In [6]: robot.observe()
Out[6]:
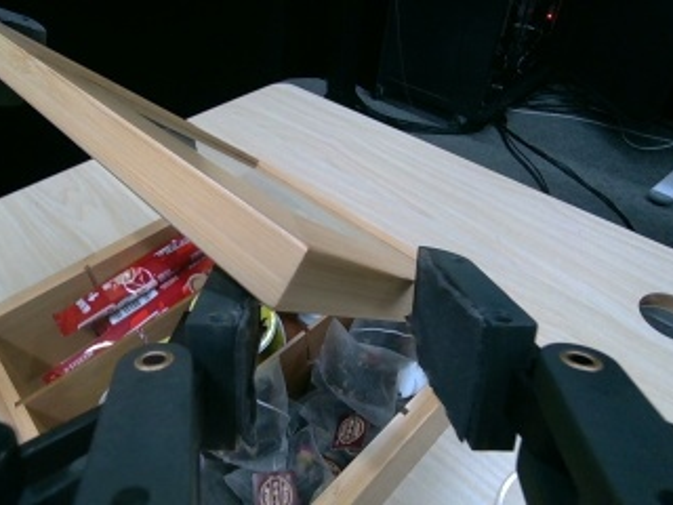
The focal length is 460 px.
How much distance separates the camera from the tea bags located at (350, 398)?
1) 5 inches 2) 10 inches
2)
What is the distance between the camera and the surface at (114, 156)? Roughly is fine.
4 inches
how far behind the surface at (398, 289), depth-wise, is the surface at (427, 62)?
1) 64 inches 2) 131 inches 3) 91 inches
1)
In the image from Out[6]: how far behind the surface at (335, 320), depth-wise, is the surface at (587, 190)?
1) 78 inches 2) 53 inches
2)
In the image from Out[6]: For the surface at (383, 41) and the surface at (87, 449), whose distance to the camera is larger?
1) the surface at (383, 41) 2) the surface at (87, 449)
1)
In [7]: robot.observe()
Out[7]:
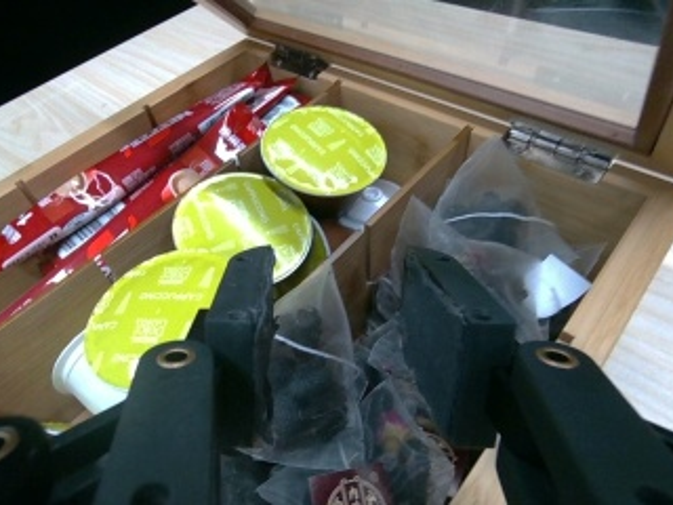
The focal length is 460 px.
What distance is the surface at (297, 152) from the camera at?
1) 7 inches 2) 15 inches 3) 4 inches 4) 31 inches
1)
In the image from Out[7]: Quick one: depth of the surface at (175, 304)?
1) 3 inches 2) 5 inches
2)
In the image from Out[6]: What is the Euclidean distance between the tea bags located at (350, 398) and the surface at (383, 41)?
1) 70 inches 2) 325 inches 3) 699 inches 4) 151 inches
1)
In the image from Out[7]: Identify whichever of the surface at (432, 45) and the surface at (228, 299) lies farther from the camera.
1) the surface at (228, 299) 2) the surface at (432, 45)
2)
